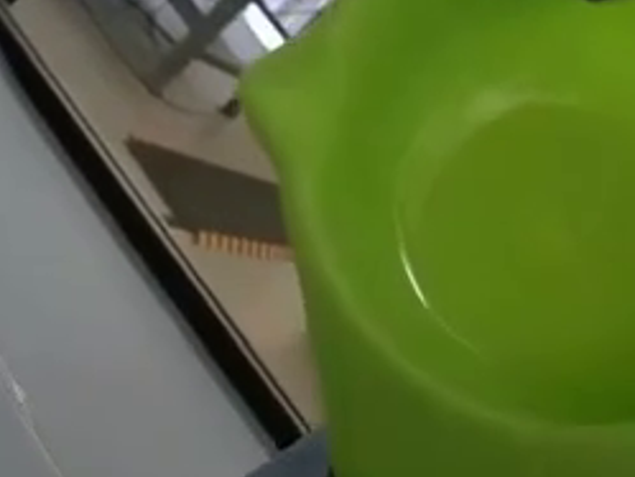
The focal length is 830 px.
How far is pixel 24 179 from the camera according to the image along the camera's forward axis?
21.70 inches

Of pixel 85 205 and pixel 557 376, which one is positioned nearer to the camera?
pixel 557 376

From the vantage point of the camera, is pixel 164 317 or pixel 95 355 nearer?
pixel 95 355

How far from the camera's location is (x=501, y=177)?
0.09 m

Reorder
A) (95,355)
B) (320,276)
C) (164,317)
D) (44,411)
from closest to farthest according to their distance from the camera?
(320,276) → (44,411) → (95,355) → (164,317)

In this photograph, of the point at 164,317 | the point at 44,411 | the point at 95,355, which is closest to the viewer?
the point at 44,411

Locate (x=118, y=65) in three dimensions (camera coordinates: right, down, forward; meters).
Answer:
(-0.770, -0.685, 3.635)

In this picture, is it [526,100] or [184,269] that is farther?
[184,269]

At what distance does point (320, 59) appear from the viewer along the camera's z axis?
0.08 meters

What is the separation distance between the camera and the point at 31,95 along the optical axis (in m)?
0.64

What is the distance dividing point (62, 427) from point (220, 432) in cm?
11.2

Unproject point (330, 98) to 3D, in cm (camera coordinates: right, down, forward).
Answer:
(0.2, -1.3, 8.4)

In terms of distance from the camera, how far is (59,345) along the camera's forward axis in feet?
1.49

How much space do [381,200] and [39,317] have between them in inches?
15.82

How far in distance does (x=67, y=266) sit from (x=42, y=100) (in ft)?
0.57

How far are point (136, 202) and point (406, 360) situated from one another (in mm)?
533

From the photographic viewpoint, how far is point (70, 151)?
616 millimetres

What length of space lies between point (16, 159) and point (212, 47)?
11.228 ft

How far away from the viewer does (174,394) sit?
19.35 inches

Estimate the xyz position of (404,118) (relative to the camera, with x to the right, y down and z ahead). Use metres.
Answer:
(0.009, -0.012, 0.087)

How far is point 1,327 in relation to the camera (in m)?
0.43

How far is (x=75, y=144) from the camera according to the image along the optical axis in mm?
617

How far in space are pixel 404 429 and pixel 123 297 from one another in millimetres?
470
